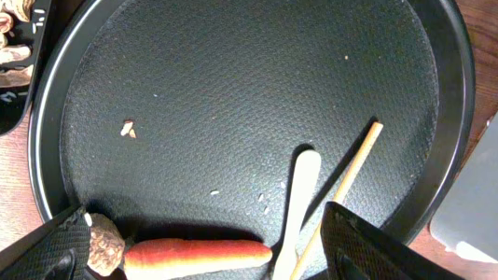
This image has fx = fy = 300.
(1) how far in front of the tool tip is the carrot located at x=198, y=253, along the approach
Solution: 0.103 m.
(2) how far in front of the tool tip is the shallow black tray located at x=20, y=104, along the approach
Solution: 0.114 m.
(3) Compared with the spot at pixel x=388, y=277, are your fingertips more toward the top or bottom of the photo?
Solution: Top.
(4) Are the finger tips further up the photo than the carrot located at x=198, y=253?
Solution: Yes.
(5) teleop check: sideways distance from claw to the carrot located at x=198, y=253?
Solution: 0.008 m to the left.
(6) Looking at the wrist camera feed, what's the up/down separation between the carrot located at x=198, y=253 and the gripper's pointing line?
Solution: 0.143 m down.
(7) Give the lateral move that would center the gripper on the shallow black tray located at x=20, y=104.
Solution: 0.127 m to the left.
